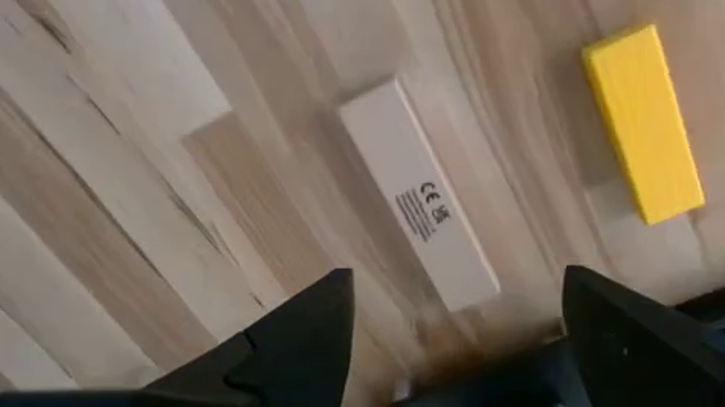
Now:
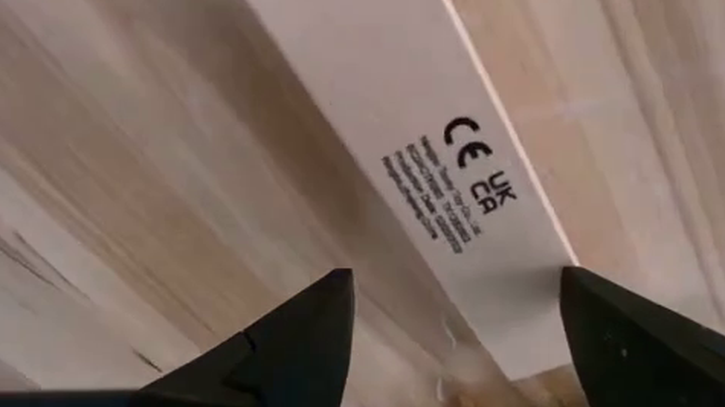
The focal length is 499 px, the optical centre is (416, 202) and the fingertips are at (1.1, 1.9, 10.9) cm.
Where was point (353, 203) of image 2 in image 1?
[378, 217]
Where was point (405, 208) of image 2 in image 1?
[403, 218]
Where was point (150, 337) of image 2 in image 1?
[260, 284]
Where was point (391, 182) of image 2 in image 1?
[398, 206]
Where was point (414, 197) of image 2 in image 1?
[407, 214]
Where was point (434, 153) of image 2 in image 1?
[416, 196]
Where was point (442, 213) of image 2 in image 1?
[419, 222]
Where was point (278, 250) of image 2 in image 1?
[339, 240]
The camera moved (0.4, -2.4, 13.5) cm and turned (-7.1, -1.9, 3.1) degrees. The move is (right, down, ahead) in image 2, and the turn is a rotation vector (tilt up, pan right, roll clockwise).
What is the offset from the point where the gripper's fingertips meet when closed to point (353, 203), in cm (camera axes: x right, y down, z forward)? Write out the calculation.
Same point in image 1: (378, 217)
Lens distortion: small
With the camera's turn undone = (378, 217) rotated by (7.1, 1.9, -3.1) degrees = (394, 157)
Shift in y = 157 - 203 = -46 px
Pixels from centre = 157 - 202 = -45 px
Depth = (focal length * move down - pixels from centre * move ahead) / shift = (499 * (-2.4) - (-45) * 13.5) / (-46) = (-1197.6 - (-607.5)) / (-46) = -590.1 / (-46) = 12.8 cm
Right of the camera = (x - centre x) * depth / focal length = (353 - 416) * 12.8 / 499 = -1.6 cm
Down from the camera = (y - centre y) * depth / focal length = (203 - 202) * 12.8 / 499 = 0.0 cm
From the fingertips = (right, down, depth) - fingertips = (-1.6, 0.0, 12.8) - (1.1, 1.9, 10.9) = (-2.7, -1.9, 1.9) cm
Between the fingers? no
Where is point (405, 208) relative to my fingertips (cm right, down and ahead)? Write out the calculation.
Same point in image 1: (403, 218)
Lens distortion: small
With the camera's turn undone = (403, 218) rotated by (7.1, 1.9, -3.1) degrees = (419, 156)
Shift in y = 156 - 208 = -52 px
Pixels from centre = 156 - 202 = -46 px
Depth = (focal length * move down - pixels from centre * move ahead) / shift = (499 * (-2.4) - (-46) * 13.5) / (-52) = (-1197.6 - (-621)) / (-52) = -576.6 / (-52) = 11.1 cm
Right of the camera = (x - centre x) * depth / focal length = (405 - 416) * 11.1 / 499 = -0.2 cm
Down from the camera = (y - centre y) * depth / focal length = (208 - 202) * 11.1 / 499 = 0.1 cm
From the fingertips = (right, down, depth) - fingertips = (-0.2, 0.1, 11.1) - (1.1, 1.9, 10.9) = (-1.3, -1.8, 0.2) cm
Between the fingers? maybe
